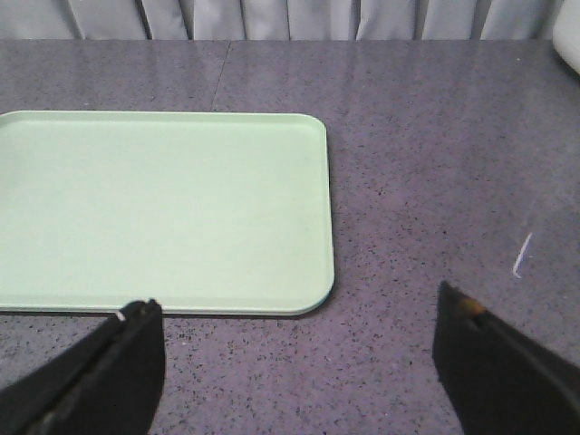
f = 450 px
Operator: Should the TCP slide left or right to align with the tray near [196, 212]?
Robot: left
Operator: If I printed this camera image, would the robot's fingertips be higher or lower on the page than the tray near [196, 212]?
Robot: lower
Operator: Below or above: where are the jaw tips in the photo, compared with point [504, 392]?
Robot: above
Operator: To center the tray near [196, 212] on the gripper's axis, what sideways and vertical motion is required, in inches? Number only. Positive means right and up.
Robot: [-3.4, -3.0]
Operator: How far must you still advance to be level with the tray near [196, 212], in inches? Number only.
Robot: 10.9
